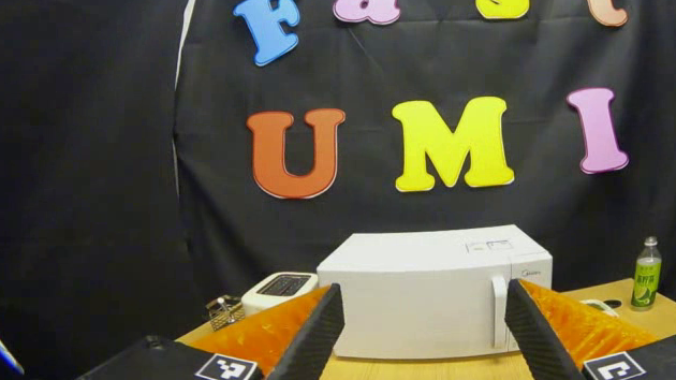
**distance camera the spot at (578, 87)
Use centimeters. Answer in a sentence.**
The distance from the camera to the spot at (578, 87) comes out to 76.4cm.

**i need the depth for the spot at (635, 189)
Use centimeters. Answer in a sentence.**
Along the camera's viewing axis, the spot at (635, 189) is 71.6cm out.

**How do the spot at (596, 152) and the spot at (172, 223) compare, which is closer to the camera? Answer in a sentence.**
Measured from the camera, the closer of the spot at (596, 152) and the spot at (172, 223) is the spot at (596, 152).

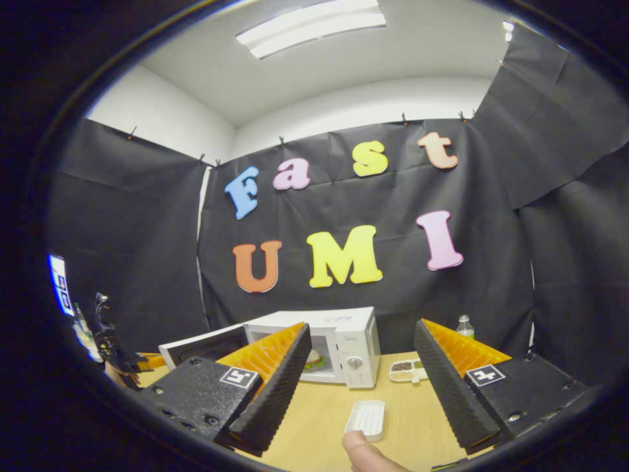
**distance camera the food at (314, 359)
Use centimeters. Answer in a sentence.**
The distance from the camera to the food at (314, 359) comes out to 63.3cm.

**i need the depth for the divided snack tray at (407, 371)
Use centimeters. Answer in a sentence.**
Along the camera's viewing axis, the divided snack tray at (407, 371) is 48.8cm out.

**How do the spot at (490, 374) and the white microwave at (353, 344) compare, which is closer to the camera? Answer in a sentence.**
Measured from the camera, the closer of the spot at (490, 374) and the white microwave at (353, 344) is the spot at (490, 374).

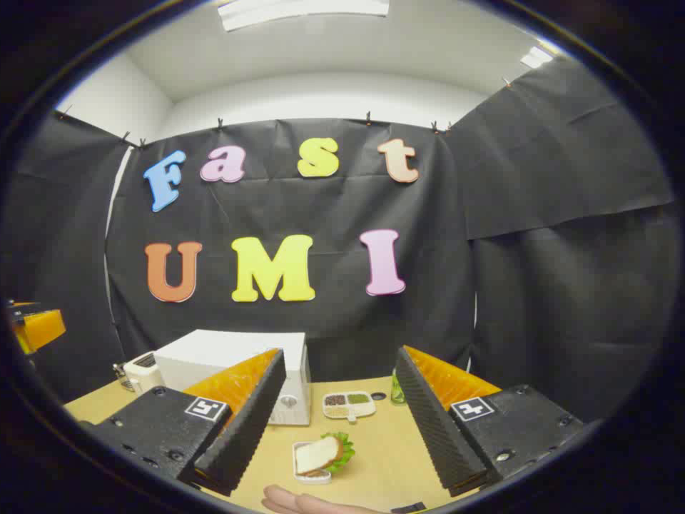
**distance camera the spot at (322, 400)
Use centimeters. Answer in a sentence.**
The distance from the camera to the spot at (322, 400) comes out to 60.0cm.

**i need the depth for the spot at (330, 373)
Use centimeters. Answer in a sentence.**
Along the camera's viewing axis, the spot at (330, 373) is 83.3cm out.

**How do the microwave oven at (200, 354) and the spot at (190, 244) compare, which is closer to the camera? Answer in a sentence.**
Measured from the camera, the closer of the microwave oven at (200, 354) and the spot at (190, 244) is the microwave oven at (200, 354).

